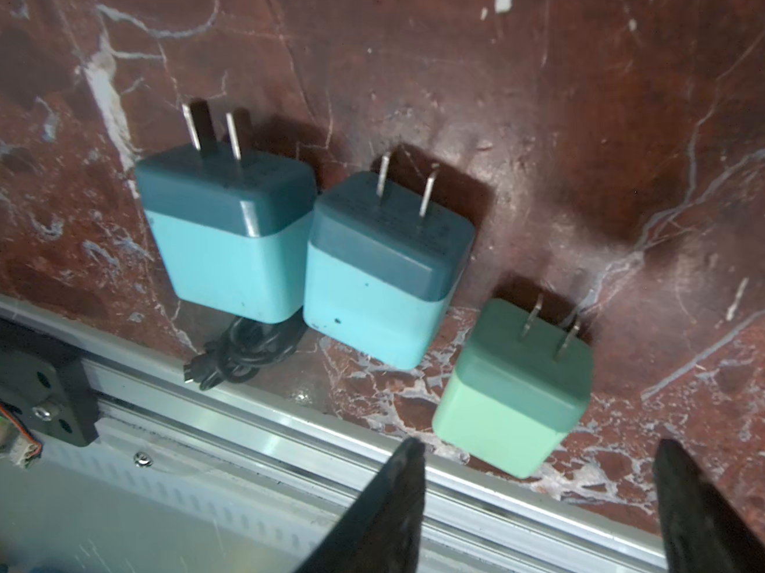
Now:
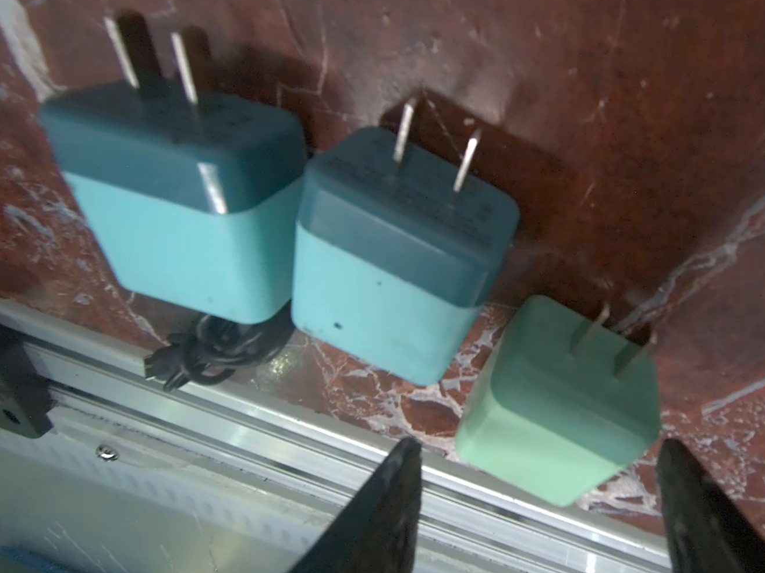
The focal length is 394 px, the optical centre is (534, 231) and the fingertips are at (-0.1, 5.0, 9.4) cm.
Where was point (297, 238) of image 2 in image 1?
[308, 254]
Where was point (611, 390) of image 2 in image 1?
[551, 370]
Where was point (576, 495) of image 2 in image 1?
[533, 468]
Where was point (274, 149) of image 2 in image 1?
[293, 189]
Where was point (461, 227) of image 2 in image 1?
[425, 242]
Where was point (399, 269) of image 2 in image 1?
[380, 273]
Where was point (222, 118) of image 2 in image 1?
[257, 169]
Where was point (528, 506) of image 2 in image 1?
[511, 499]
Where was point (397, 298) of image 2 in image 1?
[380, 295]
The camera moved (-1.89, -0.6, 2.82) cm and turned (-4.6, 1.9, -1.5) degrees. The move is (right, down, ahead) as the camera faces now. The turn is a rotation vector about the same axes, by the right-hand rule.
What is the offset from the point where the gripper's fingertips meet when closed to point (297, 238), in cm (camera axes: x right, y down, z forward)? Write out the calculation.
Same point in image 1: (308, 254)
Lens distortion: small
Corrected for the turn = (308, 254) rotated by (4.6, -1.9, 1.5) degrees = (290, 216)
Parallax in y = 216 - 238 = -22 px
Pixels from centre = 216 - 231 = -15 px
Depth = (focal length * move down - pixels from centre * move ahead) / parallax = (394 * (-0.6) - (-15) * 2.82) / (-22) = (-236.4 - (-42.3)) / (-22) = -194.1 / (-22) = 8.8 cm
Right of the camera = (x - centre x) * depth / focal length = (297 - 534) * 8.8 / 394 = -5.3 cm
Down from the camera = (y - centre y) * depth / focal length = (238 - 231) * 8.8 / 394 = 0.2 cm
From the fingertips = (right, down, depth) - fingertips = (-5.3, 0.2, 8.8) - (-0.1, 5.0, 9.4) = (-5.2, -4.8, -0.6) cm
If I closed now, would that point be between the fingertips? no
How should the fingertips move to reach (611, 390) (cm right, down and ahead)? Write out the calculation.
Same point in image 1: (551, 370)
Lens distortion: small
Corrected for the turn = (551, 370) rotated by (4.6, -1.9, 1.5) degrees = (535, 335)
Parallax in x = 535 - 611 = -76 px
Pixels from centre = 535 - 534 = 1 px
Depth = (focal length * move right - pixels from centre * move ahead) / parallax = (394 * (-1.89) - 1 * 2.82) / (-76) = (-744.66 - 2.82) / (-76) = -747.48 / (-76) = 9.8 cm
Right of the camera ≈ 1.9 cm
Down from the camera ≈ 3.7 cm
From the fingertips = (right, down, depth) - fingertips = (1.9, 3.7, 9.8) - (-0.1, 5.0, 9.4) = (2.0, -1.3, 0.4) cm
If I closed now, would that point be between the fingertips? maybe
